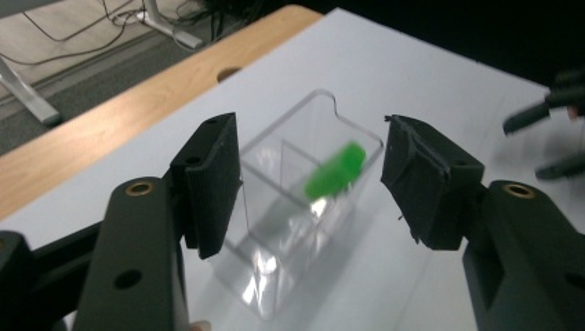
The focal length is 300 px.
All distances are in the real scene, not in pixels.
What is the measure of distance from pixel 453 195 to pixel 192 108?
32.3 cm

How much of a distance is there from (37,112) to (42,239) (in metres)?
1.226

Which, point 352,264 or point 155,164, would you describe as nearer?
point 352,264

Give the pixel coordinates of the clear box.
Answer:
[290, 207]

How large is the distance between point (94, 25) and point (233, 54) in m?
1.682

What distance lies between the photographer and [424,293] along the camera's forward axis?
0.745 feet

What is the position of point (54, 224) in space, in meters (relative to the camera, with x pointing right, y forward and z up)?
(-0.202, 0.253, -0.051)

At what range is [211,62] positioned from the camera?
0.447 metres

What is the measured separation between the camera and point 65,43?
152.9 cm

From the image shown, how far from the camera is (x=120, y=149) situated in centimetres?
30.7

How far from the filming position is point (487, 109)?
0.377 m

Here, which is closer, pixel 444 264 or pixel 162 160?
pixel 444 264

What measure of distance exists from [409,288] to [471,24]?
98.3cm

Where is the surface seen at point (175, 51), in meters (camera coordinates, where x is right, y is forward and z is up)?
(-0.599, 1.545, 0.589)

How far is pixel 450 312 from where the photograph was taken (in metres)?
0.219

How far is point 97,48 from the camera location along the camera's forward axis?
1.516 m

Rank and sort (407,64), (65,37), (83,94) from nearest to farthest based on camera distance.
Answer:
(407,64)
(83,94)
(65,37)

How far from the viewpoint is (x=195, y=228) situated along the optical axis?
0.283 feet
